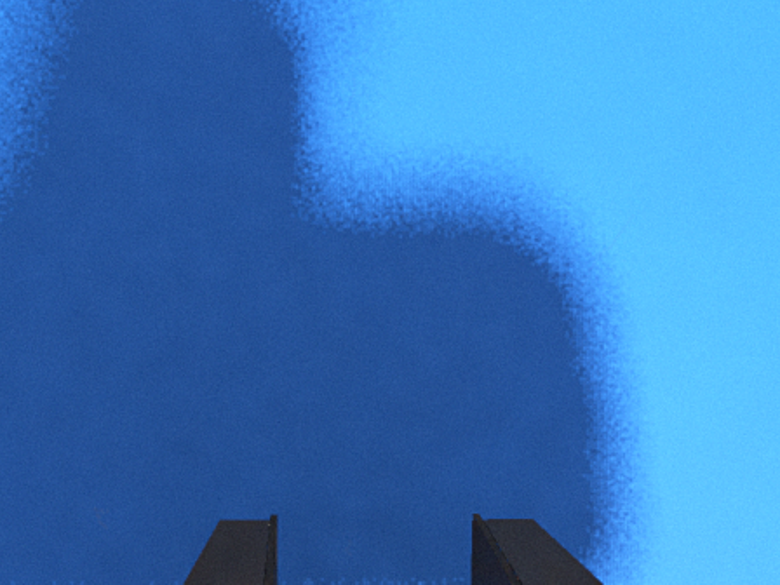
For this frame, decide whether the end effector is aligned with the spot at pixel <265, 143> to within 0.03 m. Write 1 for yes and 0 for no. 0
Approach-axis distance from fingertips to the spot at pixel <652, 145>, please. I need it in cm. around 2.8 cm
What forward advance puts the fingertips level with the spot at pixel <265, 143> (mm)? around 27 mm
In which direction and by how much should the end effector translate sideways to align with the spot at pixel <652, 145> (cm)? right: 5.0 cm
